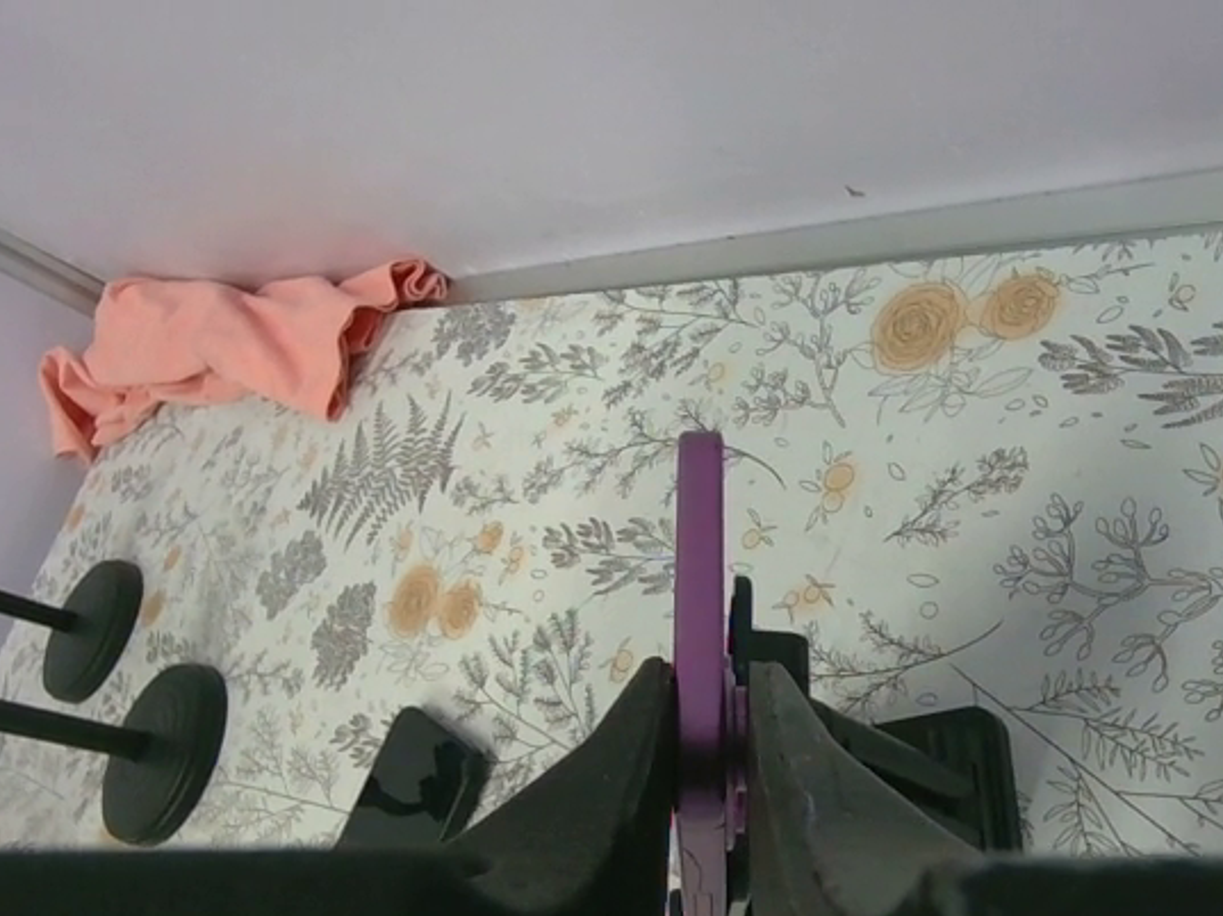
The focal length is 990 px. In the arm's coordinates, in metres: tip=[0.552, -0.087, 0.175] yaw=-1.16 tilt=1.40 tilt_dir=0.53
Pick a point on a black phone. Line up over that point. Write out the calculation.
Black phone: at (417, 798)
Going straight down, the gripper lands at: (1075, 855)
Offset right in the image ≈ -0.280 m
Offset up in the image ≈ 0.055 m
Image right, in the arm's axes = (cos(yaw), sin(yaw)) = (cos(-1.16), sin(-1.16)) = (0.399, -0.917)
Image up, in the arm's axes = (-sin(yaw), cos(yaw)) = (0.917, 0.399)
Move = offset right × image right + offset up × image up = -0.280 × (0.399, -0.917) + 0.055 × (0.917, 0.399) = (-0.061, 0.279) m
Target = tip + move = (0.552, -0.087) + (-0.061, 0.279) = (0.491, 0.192) m
Length of the move = √((-0.061)² + 0.279²) = 0.286 m
Lined up before the move (within 0.02 m)? 0.286 ≥ 0.02, so no
